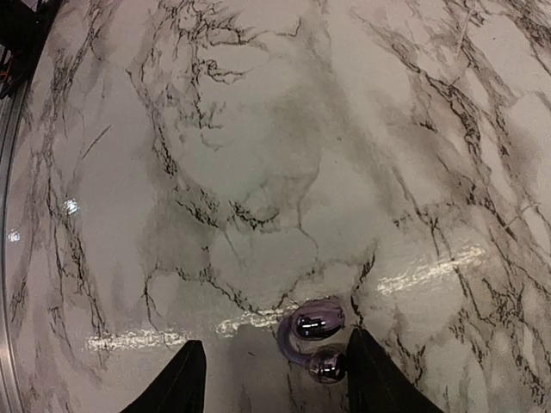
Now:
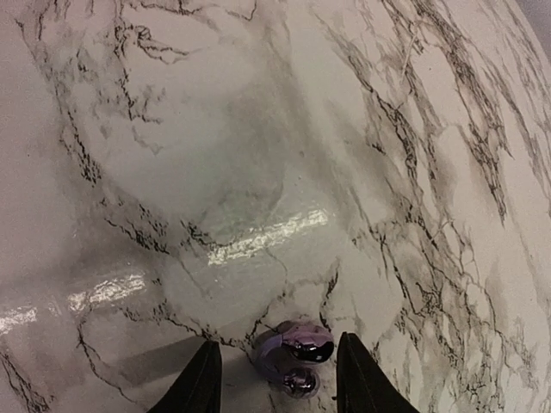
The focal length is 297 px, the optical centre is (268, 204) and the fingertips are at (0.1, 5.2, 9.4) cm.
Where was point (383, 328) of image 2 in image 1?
[432, 329]
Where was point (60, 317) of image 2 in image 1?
[135, 272]
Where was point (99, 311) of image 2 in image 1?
[161, 269]
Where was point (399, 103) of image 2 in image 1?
[455, 78]
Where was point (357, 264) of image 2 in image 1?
[400, 248]
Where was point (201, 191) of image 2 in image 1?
[247, 177]
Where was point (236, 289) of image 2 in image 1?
[268, 261]
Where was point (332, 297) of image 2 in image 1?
[367, 281]
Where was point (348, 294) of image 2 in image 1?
[386, 281]
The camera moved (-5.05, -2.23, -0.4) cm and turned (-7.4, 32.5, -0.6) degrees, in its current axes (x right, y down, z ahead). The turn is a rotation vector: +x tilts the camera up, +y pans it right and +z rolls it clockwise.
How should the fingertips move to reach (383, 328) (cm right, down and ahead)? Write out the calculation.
Match in image 1: (432, 329)
Lens distortion: noticeable, but triangulation still works here
Without the rotation = (432, 329) rotated by (7.4, -32.5, 0.6) degrees = (246, 274)
Parallax in x = 246 - 383 = -137 px
Pixels from centre = 246 - 268 = -22 px
Depth = (focal length * move right - pixels from centre * move ahead) / parallax = (297 * (-5.05) - (-22) * (-0.4)) / (-137) = (-1499.85 - 8.8) / (-137) = -1508.65 / (-137) = 11.0 cm
Right of the camera ≈ 4.8 cm
Down from the camera ≈ 5.1 cm
Offset = (right, down, depth) - fingertips = (4.8, 5.1, 11.0) - (0.1, 5.2, 9.4) = (4.7, -0.1, 1.6) cm
Would closing now pinch that exact spot? maybe
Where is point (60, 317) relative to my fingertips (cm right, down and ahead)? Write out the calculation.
Match in image 1: (135, 272)
Lens distortion: too large to triangulate
Depth ≈ 8.2 cm
Right of the camera ≈ -7.3 cm
Down from the camera ≈ 4.0 cm
Offset = (right, down, depth) - fingertips = (-7.3, 4.0, 8.2) - (0.1, 5.2, 9.4) = (-7.4, -1.2, -1.2) cm
Would closing now pinch that exact spot? no
